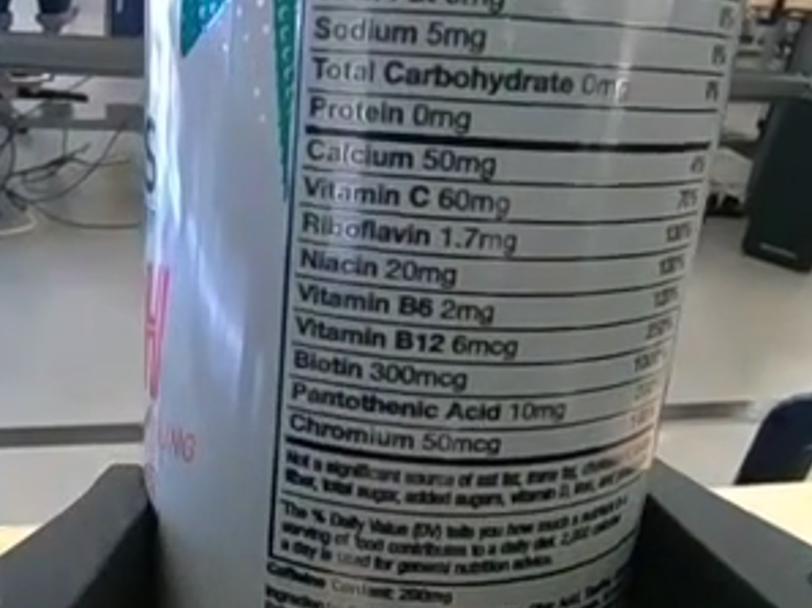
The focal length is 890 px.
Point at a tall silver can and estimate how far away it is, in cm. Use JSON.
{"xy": [450, 355], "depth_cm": 7.1}
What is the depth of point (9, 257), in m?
2.59
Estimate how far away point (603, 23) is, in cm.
6.6
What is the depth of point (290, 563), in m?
0.08
